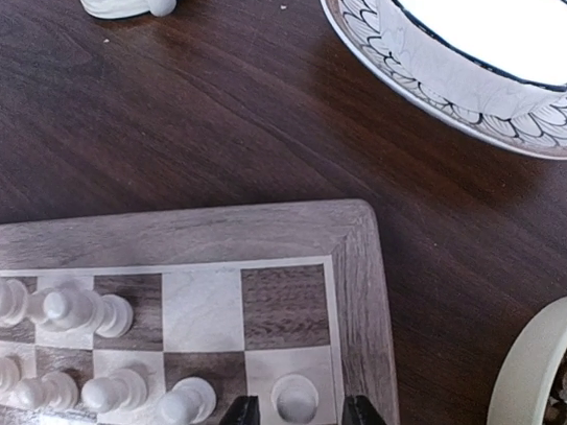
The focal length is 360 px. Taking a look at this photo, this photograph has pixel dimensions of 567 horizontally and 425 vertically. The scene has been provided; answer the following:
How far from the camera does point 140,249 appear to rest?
132 millimetres

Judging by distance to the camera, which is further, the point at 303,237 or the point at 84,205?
the point at 84,205

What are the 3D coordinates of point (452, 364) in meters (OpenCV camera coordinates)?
(0.076, 0.069, 0.138)

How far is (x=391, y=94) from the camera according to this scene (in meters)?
0.186

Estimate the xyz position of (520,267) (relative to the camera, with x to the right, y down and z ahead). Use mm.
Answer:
(121, 28, 152)

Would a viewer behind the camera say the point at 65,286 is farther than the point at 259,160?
No

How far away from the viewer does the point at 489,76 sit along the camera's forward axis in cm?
12.7

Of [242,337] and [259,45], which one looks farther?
[259,45]

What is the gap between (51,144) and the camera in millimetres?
178

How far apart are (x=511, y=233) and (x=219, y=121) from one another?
0.538 ft

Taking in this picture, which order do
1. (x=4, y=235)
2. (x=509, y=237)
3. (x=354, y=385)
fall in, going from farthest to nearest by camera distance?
(x=509, y=237)
(x=4, y=235)
(x=354, y=385)

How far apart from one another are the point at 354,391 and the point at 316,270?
46mm

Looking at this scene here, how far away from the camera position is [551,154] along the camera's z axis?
13.2cm

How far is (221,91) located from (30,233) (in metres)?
0.123

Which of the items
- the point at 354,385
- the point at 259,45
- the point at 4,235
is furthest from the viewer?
the point at 259,45

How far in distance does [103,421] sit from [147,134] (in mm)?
140

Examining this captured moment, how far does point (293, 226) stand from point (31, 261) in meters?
0.118

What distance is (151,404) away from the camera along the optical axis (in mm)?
111

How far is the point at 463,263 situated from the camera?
154 mm

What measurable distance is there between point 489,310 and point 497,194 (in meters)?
0.062

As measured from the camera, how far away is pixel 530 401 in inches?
3.98

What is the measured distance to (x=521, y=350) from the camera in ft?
0.421

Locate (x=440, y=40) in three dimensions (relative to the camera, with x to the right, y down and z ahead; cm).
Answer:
(6.7, -7.5, 13.0)
